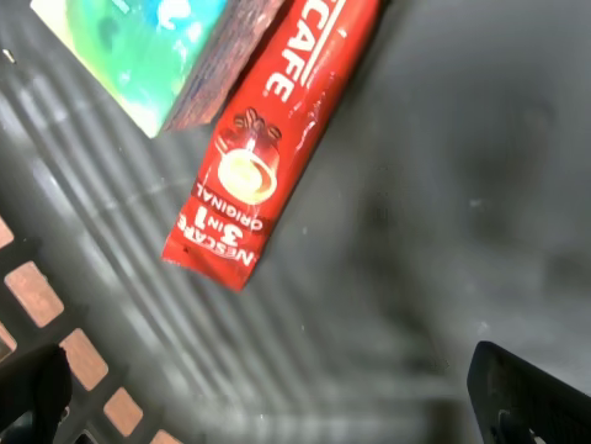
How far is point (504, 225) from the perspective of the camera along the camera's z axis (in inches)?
4.63

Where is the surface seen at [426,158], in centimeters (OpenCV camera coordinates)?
(3.7, -1.8, 11.5)

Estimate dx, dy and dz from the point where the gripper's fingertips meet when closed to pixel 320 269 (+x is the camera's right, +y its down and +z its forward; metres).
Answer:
(0.016, -0.017, 0.047)

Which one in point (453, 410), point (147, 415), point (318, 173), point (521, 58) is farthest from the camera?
point (147, 415)

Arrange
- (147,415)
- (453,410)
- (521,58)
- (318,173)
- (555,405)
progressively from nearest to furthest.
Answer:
(555,405)
(521,58)
(318,173)
(453,410)
(147,415)

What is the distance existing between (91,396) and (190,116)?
0.134m

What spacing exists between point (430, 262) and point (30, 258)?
0.499 ft

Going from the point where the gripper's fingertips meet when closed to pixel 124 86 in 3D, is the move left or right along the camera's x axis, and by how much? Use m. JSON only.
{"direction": "left", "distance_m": 0.034}

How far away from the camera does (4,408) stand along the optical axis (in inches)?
2.76

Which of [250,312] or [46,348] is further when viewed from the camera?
[250,312]

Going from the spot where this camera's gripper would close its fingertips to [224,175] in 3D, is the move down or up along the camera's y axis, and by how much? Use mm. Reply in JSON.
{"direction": "up", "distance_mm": 48}

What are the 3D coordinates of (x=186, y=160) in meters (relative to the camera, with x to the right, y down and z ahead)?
(-0.038, -0.021, 0.137)

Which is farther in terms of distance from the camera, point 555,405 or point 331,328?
point 331,328

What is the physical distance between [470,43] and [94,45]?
0.091m

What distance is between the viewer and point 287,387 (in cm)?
17.3

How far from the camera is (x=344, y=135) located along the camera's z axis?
0.118 m

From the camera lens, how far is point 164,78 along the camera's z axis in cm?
8.9

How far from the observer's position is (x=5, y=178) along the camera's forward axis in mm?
150

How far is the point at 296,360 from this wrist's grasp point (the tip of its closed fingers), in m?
0.074

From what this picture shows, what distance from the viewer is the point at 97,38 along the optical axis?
0.298 feet

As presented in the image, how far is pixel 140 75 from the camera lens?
0.090m

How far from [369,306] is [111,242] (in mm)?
108

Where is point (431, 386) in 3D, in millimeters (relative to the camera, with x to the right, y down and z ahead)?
(50, 61, 150)

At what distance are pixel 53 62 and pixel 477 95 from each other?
13.6 centimetres

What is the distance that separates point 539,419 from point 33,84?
0.176m

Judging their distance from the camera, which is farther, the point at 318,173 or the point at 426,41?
the point at 318,173

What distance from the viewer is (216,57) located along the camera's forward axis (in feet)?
0.290
